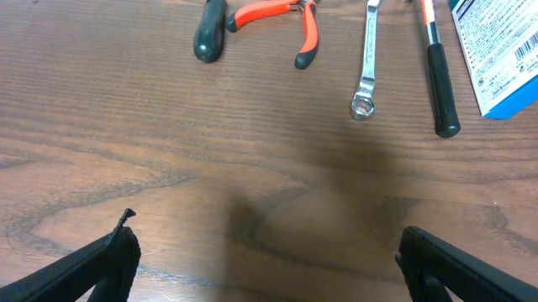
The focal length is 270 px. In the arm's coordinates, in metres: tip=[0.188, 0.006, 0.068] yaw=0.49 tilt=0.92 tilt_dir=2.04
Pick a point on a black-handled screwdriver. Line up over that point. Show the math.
Black-handled screwdriver: at (208, 33)
Going straight down, the gripper lands at: (262, 269)
Offset right in the picture ≈ -0.049 m
Offset up in the picture ≈ 0.179 m
Picture right, in the arm's axes = (cos(yaw), sin(yaw)) = (cos(0.49), sin(0.49)) = (0.882, 0.471)
Picture up, in the arm's axes = (-sin(yaw), cos(yaw)) = (-0.471, 0.882)
Move = offset right · picture right + offset up · picture up = -0.049 · (0.882, 0.471) + 0.179 · (-0.471, 0.882) = (-0.128, 0.135) m
Goal = tip + move = (0.188, 0.006) + (-0.128, 0.135) = (0.060, 0.141) m
Distance to move = √((-0.128)² + 0.135²) = 0.186 m
Lined up already (within 0.02 m)? 0.186 ≥ 0.02, so no
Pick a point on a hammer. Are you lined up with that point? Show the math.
Hammer: at (438, 75)
Going straight down, the gripper lands at: (262, 269)
Offset right in the picture ≈ 0.142 m
Offset up in the picture ≈ 0.147 m
Picture right, in the arm's axes = (cos(yaw), sin(yaw)) = (cos(0.49), sin(0.49)) = (0.882, 0.471)
Picture up, in the arm's axes = (-sin(yaw), cos(yaw)) = (-0.471, 0.882)
Move = offset right · picture right + offset up · picture up = 0.142 · (0.882, 0.471) + 0.147 · (-0.471, 0.882) = (0.056, 0.197) m
Goal = tip + move = (0.188, 0.006) + (0.056, 0.197) = (0.244, 0.203) m
Distance to move = √(0.056² + 0.197²) = 0.205 m
Lined up (within 0.02 m)? 0.205 ≥ 0.02, so no
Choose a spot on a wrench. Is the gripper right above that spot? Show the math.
Wrench: at (366, 58)
Going straight down, the gripper lands at: (262, 269)
Offset right in the picture ≈ 0.089 m
Offset up in the picture ≈ 0.173 m
Picture right, in the arm's axes = (cos(yaw), sin(yaw)) = (cos(0.49), sin(0.49)) = (0.882, 0.471)
Picture up, in the arm's axes = (-sin(yaw), cos(yaw)) = (-0.471, 0.882)
Move = offset right · picture right + offset up · picture up = 0.089 · (0.882, 0.471) + 0.173 · (-0.471, 0.882) = (-0.003, 0.195) m
Goal = tip + move = (0.188, 0.006) + (-0.003, 0.195) = (0.185, 0.201) m
Distance to move = √((-0.003)² + 0.195²) = 0.195 m
Lined up (within 0.02 m)? 0.195 ≥ 0.02, so no
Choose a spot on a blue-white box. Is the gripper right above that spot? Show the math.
Blue-white box: at (497, 50)
Going straight down, the gripper lands at: (262, 269)
Offset right in the picture ≈ 0.179 m
Offset up in the picture ≈ 0.155 m
Picture right, in the arm's axes = (cos(yaw), sin(yaw)) = (cos(0.49), sin(0.49)) = (0.882, 0.471)
Picture up, in the arm's axes = (-sin(yaw), cos(yaw)) = (-0.471, 0.882)
Move = offset right · picture right + offset up · picture up = 0.179 · (0.882, 0.471) + 0.155 · (-0.471, 0.882) = (0.085, 0.221) m
Goal = tip + move = (0.188, 0.006) + (0.085, 0.221) = (0.273, 0.227) m
Distance to move = √(0.085² + 0.221²) = 0.237 m
Lined up (within 0.02 m)? 0.237 ≥ 0.02, so no
